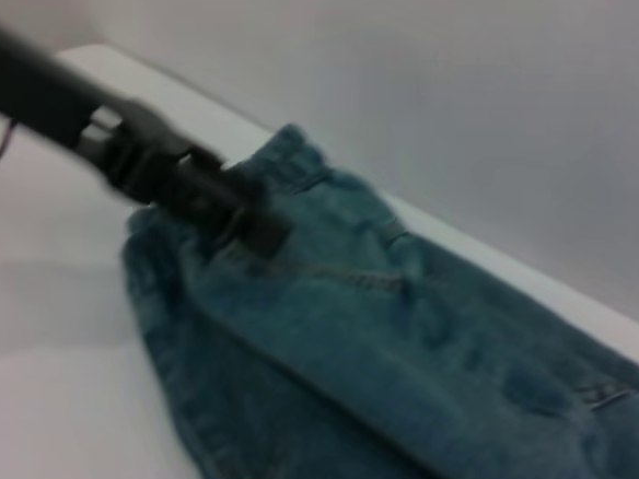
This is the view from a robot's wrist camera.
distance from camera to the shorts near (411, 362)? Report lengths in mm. That's 314 mm.
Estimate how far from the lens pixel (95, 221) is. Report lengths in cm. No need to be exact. Roughly 45 cm.
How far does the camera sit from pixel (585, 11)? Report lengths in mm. It's roughly 303 mm from the lens.
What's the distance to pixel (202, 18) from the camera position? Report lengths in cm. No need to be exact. It's about 53 cm away.
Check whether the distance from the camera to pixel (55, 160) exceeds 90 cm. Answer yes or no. no
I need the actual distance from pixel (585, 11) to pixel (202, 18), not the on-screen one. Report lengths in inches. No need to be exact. It comes to 13 in.
